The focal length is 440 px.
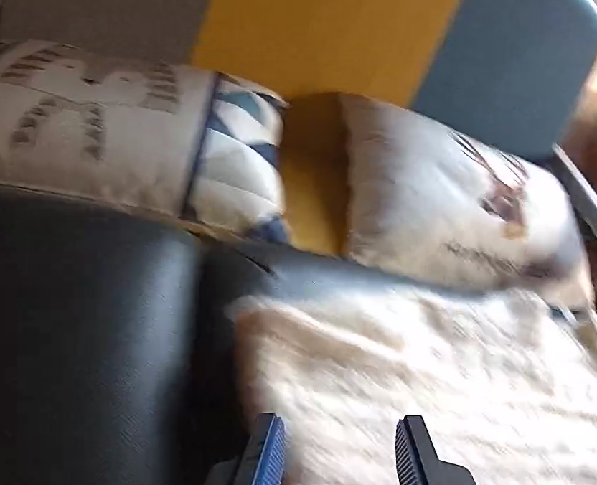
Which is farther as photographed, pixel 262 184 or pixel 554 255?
pixel 554 255

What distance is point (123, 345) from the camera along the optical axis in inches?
7.83

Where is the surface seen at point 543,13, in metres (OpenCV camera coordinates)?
(0.446, -0.460, 0.667)

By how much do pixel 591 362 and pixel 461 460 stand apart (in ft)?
0.714

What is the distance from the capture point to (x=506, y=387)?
250 mm

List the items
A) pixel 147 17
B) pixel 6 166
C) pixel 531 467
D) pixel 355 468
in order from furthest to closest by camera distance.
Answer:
pixel 147 17
pixel 6 166
pixel 531 467
pixel 355 468

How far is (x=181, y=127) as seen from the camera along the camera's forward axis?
1.603 feet

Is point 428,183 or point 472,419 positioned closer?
point 472,419

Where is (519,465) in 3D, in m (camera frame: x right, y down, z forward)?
(0.114, 0.113, 0.185)

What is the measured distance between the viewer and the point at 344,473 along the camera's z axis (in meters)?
0.150

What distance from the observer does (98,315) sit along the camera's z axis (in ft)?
0.671

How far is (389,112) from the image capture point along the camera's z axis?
2.216ft

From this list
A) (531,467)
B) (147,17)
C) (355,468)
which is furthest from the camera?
(147,17)

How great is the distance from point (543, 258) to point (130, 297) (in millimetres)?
666

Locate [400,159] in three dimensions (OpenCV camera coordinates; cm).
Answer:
(14.6, -12.3, 62.3)

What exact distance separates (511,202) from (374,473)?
0.616 meters

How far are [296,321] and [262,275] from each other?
80 millimetres

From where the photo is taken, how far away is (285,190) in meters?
0.649

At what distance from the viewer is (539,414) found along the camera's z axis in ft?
0.749

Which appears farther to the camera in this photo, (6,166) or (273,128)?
(273,128)

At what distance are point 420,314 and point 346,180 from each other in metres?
0.482

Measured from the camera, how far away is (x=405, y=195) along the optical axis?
59.6 centimetres

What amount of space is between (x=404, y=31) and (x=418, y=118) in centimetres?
15.7
